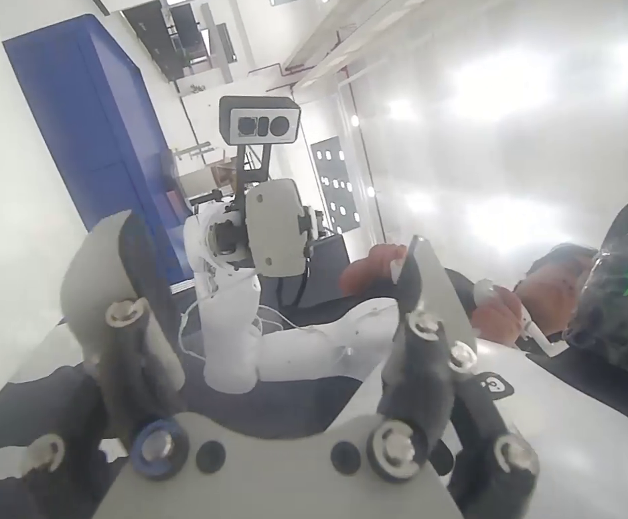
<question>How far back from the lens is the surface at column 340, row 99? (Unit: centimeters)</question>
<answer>766cm</answer>
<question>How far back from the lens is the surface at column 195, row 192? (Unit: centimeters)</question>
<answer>100cm</answer>
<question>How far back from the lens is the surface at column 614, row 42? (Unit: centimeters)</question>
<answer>368cm</answer>
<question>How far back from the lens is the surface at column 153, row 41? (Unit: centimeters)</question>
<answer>534cm</answer>
